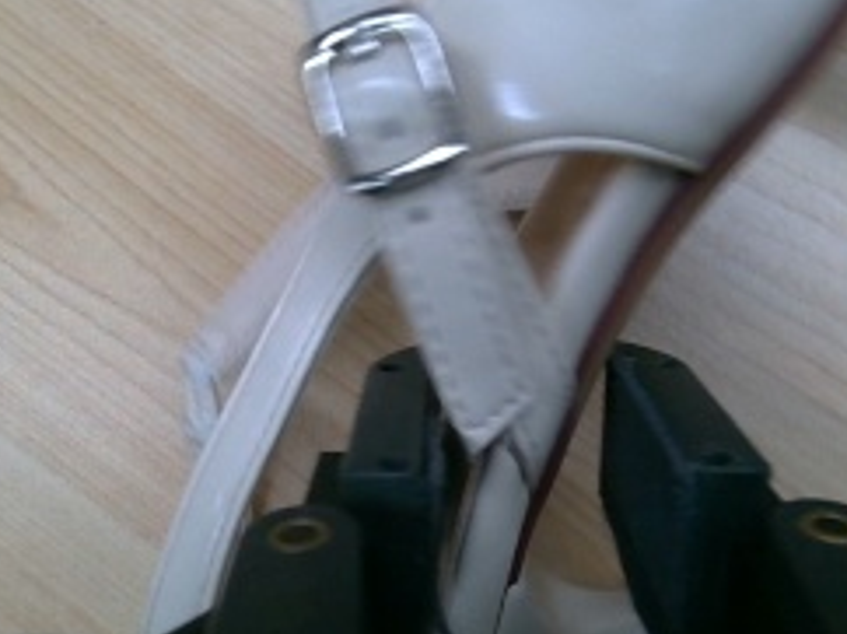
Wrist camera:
Seen in the photo, is the silver buckle positioned left or right of the sandal? -> left
is the silver buckle less than 3.7 centimeters across
True or false? -> true
